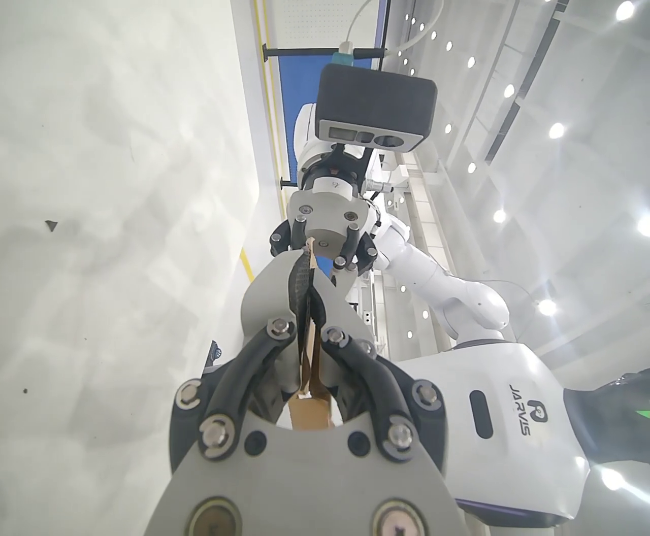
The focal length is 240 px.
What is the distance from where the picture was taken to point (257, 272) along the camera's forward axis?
2.70 meters

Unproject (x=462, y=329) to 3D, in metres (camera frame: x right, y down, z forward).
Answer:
(0.347, 0.129, 0.543)

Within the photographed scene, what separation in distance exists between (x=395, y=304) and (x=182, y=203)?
567.5 centimetres

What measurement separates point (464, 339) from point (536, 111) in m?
5.21

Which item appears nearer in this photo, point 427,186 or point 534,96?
point 534,96

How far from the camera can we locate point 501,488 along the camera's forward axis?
1.032ft

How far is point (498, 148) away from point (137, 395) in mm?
6113

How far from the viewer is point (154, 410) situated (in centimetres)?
26.8

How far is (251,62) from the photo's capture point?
2095mm

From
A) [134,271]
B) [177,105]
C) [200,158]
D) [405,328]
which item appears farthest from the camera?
[405,328]

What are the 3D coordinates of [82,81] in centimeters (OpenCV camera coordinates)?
(-16.1, -13.5, 15.4)

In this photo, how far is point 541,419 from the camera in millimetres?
330

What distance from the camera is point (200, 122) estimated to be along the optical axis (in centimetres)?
32.2

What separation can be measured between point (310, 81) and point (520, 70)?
394.3 centimetres

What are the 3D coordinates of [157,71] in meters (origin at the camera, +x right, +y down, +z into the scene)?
(-0.153, -0.200, 0.227)

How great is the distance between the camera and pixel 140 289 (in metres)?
0.24

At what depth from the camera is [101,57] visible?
165 mm

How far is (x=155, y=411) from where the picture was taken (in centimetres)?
27.0

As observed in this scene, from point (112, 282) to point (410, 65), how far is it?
28.600 ft

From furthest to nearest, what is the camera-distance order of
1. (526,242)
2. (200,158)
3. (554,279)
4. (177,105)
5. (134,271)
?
(526,242) → (554,279) → (200,158) → (177,105) → (134,271)

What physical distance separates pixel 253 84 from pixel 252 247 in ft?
4.99

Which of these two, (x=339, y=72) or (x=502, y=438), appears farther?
(x=502, y=438)
